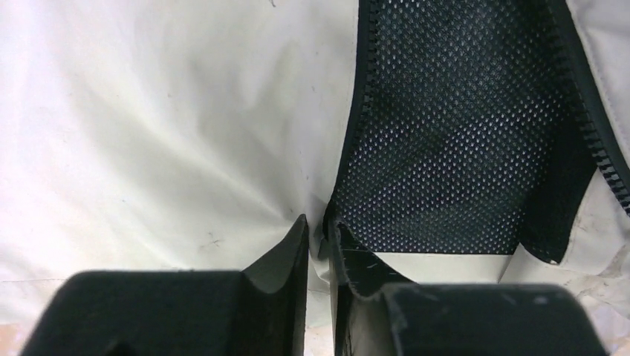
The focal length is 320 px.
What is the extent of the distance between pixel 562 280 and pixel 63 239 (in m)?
0.253

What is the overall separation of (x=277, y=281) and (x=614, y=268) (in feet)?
0.532

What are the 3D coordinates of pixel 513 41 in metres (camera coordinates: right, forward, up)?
(0.072, 0.119, 0.051)

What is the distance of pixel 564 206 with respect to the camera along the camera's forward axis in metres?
0.139

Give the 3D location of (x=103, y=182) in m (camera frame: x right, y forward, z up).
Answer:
(-0.104, 0.152, -0.002)

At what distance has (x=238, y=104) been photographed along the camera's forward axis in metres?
0.132

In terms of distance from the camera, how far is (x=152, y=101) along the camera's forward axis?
0.134m

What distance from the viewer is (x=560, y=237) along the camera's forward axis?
0.143 meters

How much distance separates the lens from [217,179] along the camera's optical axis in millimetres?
146

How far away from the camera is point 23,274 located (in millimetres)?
174

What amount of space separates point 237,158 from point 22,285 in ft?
0.493

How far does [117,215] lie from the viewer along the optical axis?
0.159 m

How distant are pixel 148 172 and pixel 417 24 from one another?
0.430ft

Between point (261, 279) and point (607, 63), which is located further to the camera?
point (607, 63)

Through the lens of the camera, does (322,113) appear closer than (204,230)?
Yes

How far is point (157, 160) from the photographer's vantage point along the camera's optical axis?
0.145 metres

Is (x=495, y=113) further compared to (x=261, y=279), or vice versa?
(x=495, y=113)

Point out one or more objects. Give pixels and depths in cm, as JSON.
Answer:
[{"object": "dark zipper", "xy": [357, 111], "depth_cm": 13.0}]
